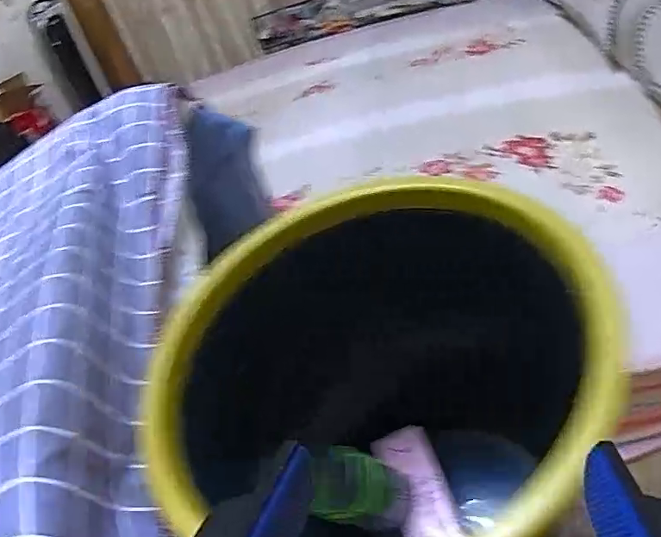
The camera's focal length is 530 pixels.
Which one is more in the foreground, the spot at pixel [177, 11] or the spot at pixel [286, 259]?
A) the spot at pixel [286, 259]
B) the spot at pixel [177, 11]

A

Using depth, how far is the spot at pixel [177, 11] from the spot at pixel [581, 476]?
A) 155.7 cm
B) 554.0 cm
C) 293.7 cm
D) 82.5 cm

C

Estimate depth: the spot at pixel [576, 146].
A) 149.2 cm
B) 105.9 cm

B

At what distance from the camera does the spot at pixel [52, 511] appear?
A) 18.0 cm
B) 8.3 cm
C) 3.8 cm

A

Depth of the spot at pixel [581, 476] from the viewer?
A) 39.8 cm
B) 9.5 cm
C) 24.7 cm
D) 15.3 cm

D

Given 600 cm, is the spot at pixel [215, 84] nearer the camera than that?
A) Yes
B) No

A

